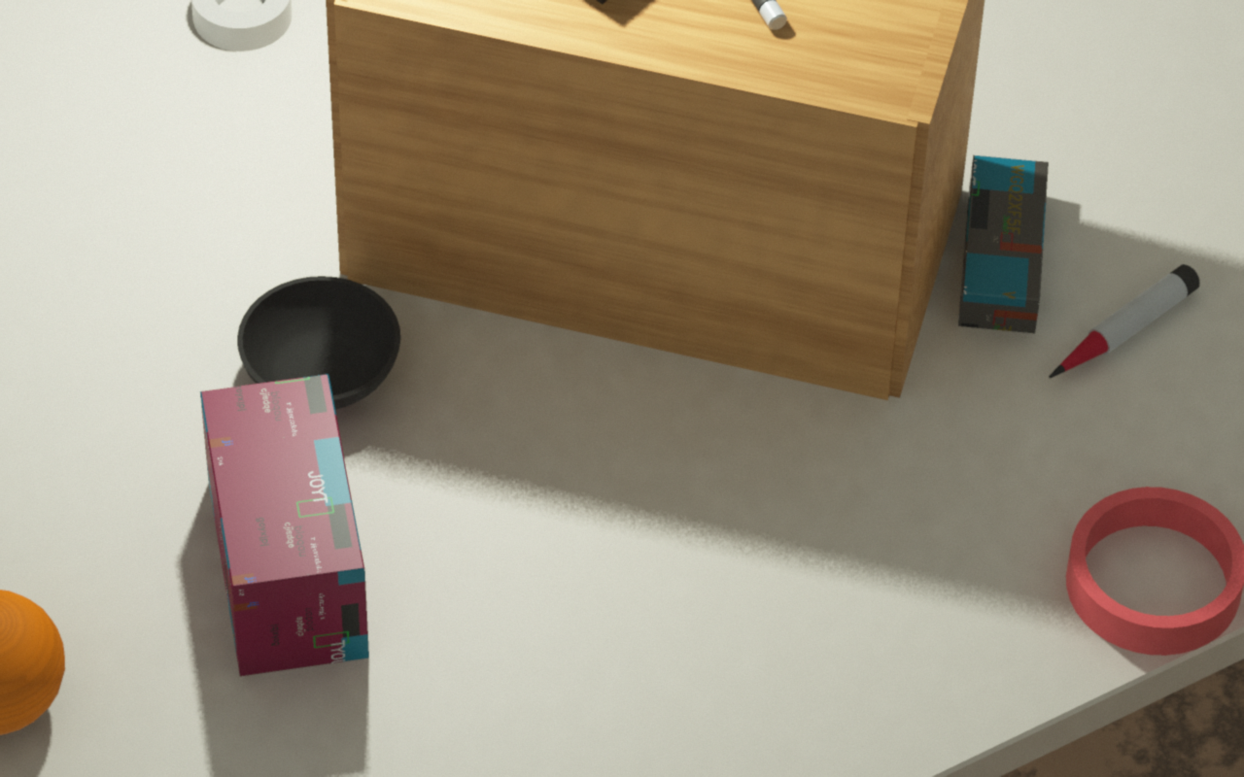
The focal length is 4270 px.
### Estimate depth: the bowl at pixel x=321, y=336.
2.31 m

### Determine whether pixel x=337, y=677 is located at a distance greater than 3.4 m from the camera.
no

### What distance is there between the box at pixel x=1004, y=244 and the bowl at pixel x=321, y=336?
0.37 m

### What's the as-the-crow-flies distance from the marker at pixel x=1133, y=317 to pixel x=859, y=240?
0.19 m

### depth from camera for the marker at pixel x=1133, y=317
2.31 m

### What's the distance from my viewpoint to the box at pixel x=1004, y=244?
2.33 m

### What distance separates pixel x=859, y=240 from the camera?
2.20 m

